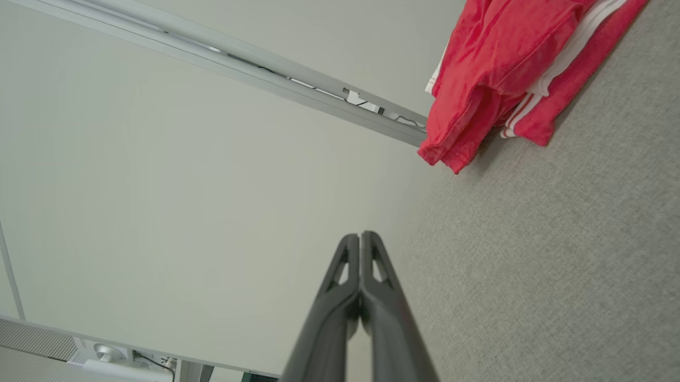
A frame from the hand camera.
Q: How far from the spot at (202, 361) is the garment at (524, 47)? No need to be exact.
A: Approximately 1.27 m.
Q: How far off is the garment at (524, 47) from whoever took this picture? No need to be exact.
A: Approximately 0.19 m.
Q: Does the spot at (130, 92) lie beyond 1 m of the camera?
A: Nope.
Q: I'd like the distance from the camera to the spot at (587, 199). No need to be exact.
A: Approximately 0.17 m.
